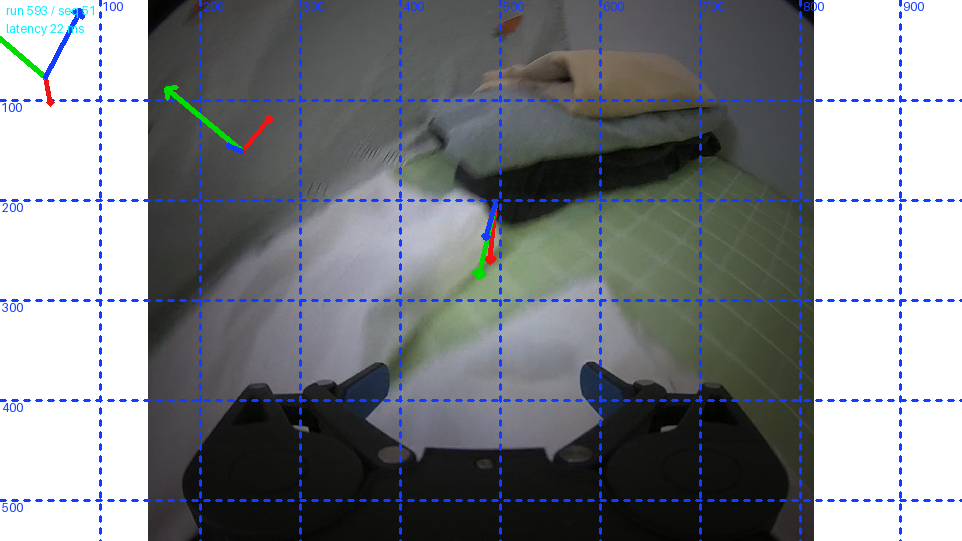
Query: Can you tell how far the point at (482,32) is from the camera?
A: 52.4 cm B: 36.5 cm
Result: B
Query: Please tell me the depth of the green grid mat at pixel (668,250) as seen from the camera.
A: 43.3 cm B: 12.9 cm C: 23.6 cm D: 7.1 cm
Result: C
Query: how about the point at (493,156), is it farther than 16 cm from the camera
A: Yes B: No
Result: A
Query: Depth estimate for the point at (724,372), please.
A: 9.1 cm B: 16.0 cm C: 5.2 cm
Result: B
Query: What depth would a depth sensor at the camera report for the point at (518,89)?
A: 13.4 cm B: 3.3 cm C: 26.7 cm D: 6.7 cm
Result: C
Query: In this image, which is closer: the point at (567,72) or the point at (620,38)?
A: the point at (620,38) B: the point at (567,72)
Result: B
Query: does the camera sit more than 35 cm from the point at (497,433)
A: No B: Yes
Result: A
